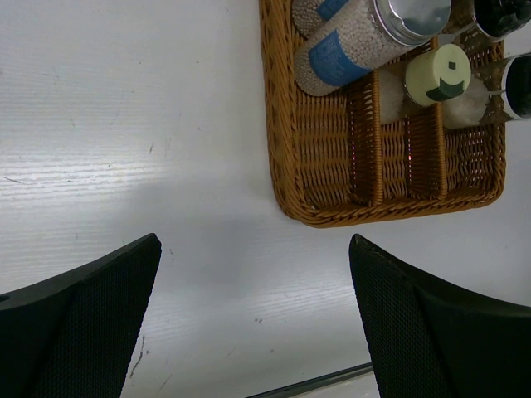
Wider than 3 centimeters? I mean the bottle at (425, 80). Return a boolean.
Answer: true
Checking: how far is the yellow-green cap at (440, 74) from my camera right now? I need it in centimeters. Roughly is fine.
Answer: about 28 centimeters
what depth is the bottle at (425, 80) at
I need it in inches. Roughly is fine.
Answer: about 11 inches
